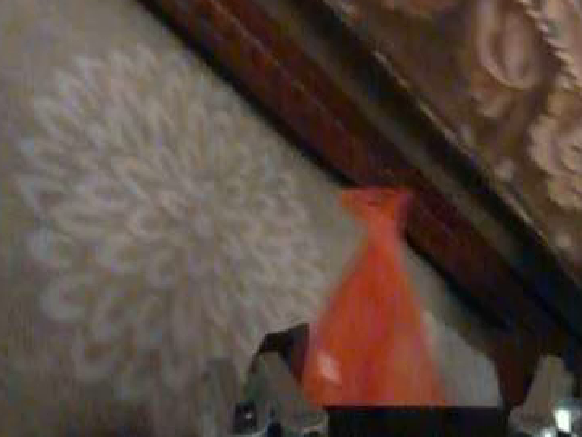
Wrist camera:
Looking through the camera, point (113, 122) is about 70.1 cm away.
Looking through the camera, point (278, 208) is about 86.1 cm away.
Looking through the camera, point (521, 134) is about 71.1 cm away.
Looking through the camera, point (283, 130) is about 94.6 cm away.
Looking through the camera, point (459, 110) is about 68.6 cm away.
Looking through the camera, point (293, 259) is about 84.0 cm away.
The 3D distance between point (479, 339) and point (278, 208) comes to 57.7 cm.
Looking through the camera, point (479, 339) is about 115.2 cm away.
